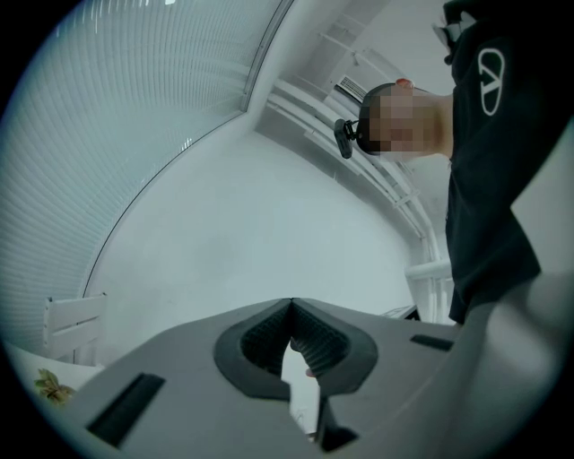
Query: Tell me the distance from the viewpoint to the spot at 409,263. Answer in m. Answer in JSON.
Result: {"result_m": 1.84}
Query: Depth estimate for the spot at 408,256, please. Answer in m. Answer in JSON.
Result: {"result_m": 1.90}
Query: Say the depth of the spot at 183,155. Answer in m. Answer in JSON.
Result: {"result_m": 0.57}
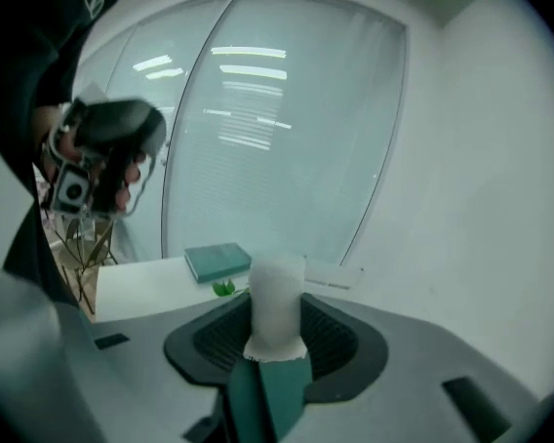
Query: Tell me the distance from the viewpoint to the spot at 196,180. Answer in m. Answer in JSON.
Result: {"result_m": 0.71}
Query: Depth estimate for the spot at 384,198, please. Answer in m. Answer in JSON.
Result: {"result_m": 0.59}
Query: Say the depth of the spot at 391,109. Answer in m. Answer in JSON.
Result: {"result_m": 0.50}
